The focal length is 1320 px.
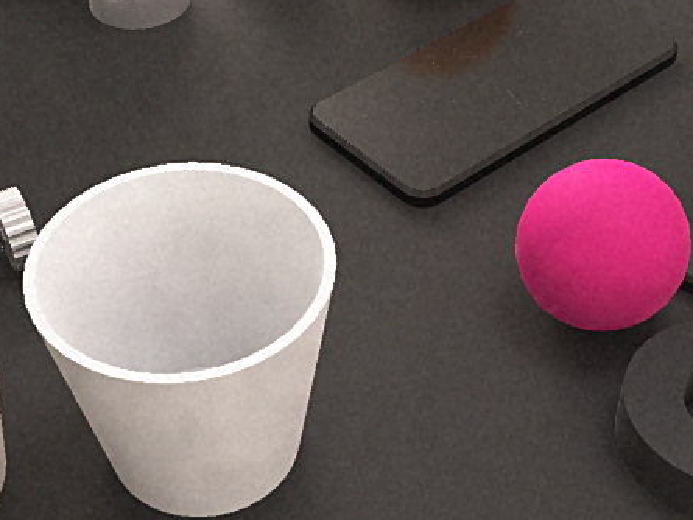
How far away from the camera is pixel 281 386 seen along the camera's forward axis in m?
0.36

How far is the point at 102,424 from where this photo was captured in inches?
14.48

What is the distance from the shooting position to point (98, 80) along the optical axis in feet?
1.83

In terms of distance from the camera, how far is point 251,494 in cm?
39.6

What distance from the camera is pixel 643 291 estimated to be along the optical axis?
41.9 centimetres

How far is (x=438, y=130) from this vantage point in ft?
1.70

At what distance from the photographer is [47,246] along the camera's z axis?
37.4 centimetres

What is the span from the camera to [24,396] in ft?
1.42
